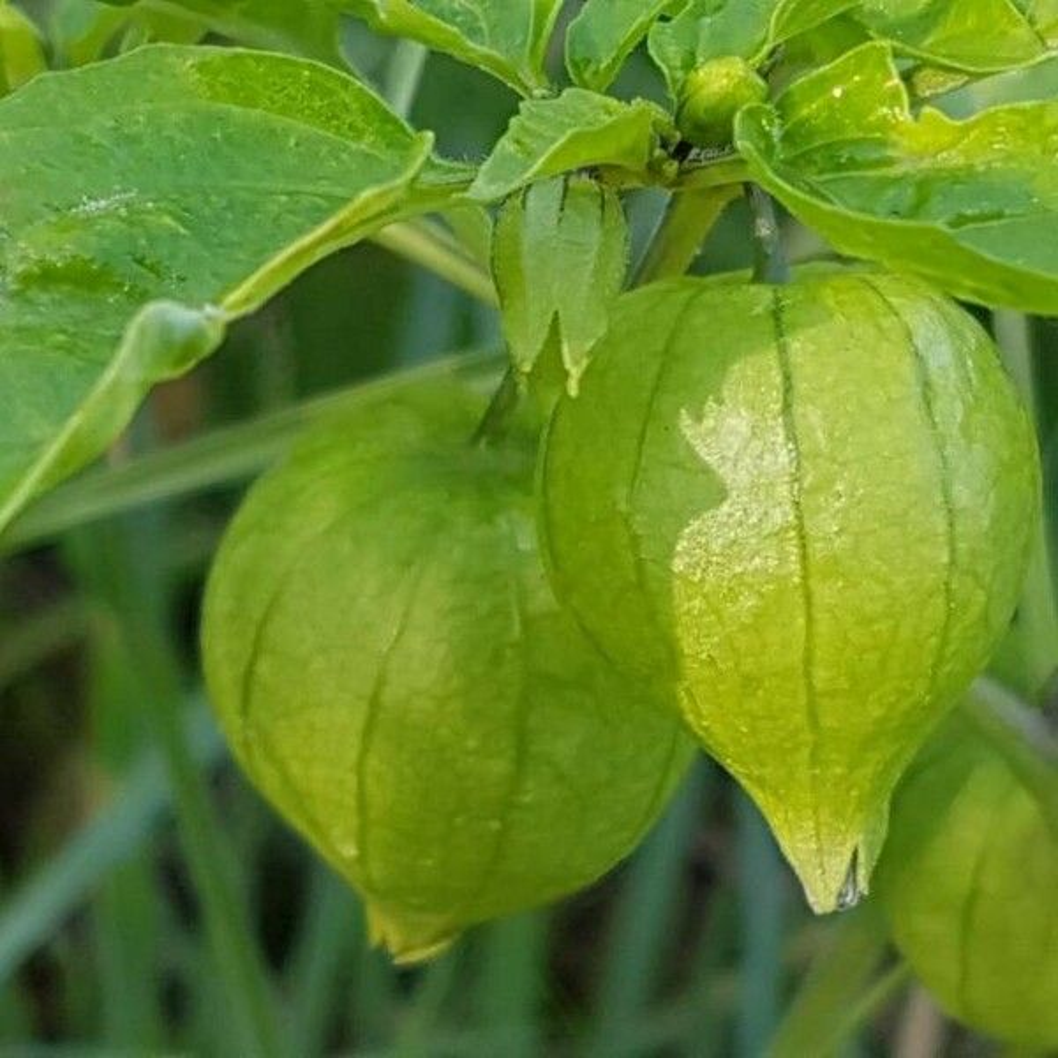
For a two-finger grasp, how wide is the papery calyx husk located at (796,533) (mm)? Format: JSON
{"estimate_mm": 32}

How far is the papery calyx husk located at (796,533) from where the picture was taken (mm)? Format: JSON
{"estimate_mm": 238}

